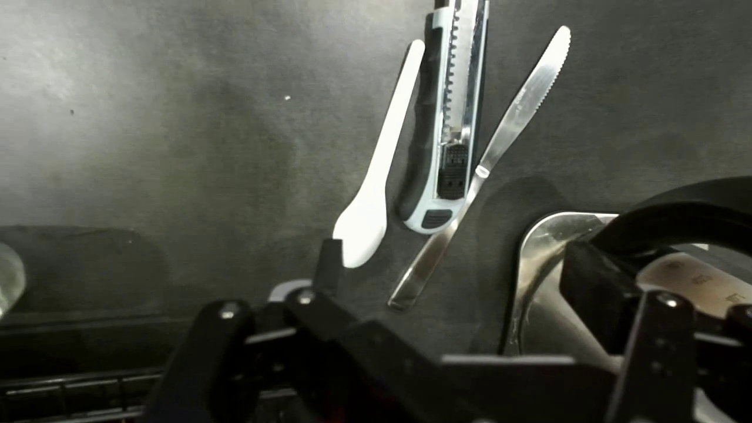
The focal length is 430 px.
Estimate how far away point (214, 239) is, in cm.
26.8
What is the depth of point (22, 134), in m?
0.229
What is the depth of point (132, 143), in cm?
24.2
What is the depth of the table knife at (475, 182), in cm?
28.7
